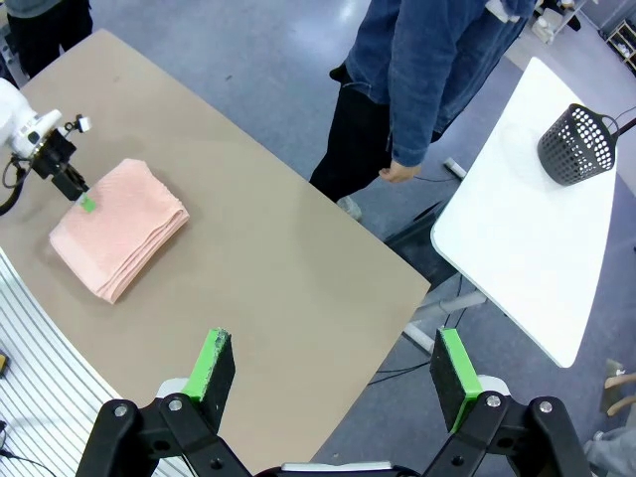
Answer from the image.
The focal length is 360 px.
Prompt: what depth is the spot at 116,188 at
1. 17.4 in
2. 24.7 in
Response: 2.

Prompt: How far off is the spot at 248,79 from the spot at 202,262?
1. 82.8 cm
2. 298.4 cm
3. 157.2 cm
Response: 3.

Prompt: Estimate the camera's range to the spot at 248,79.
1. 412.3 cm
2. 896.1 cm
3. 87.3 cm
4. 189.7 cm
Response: 4.

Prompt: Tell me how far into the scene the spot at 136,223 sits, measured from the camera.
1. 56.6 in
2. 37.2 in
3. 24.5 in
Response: 3.

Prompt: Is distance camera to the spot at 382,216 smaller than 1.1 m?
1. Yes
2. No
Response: 2.

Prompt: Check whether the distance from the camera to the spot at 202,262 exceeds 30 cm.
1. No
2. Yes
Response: 2.

